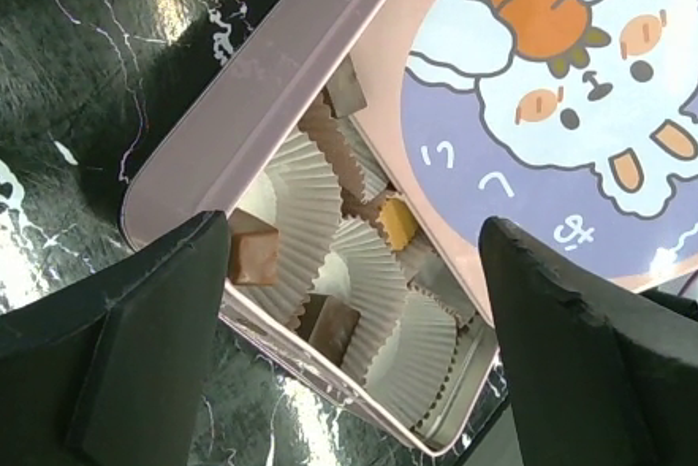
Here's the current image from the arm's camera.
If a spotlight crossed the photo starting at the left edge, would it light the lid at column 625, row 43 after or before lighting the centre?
after
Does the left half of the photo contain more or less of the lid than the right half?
less
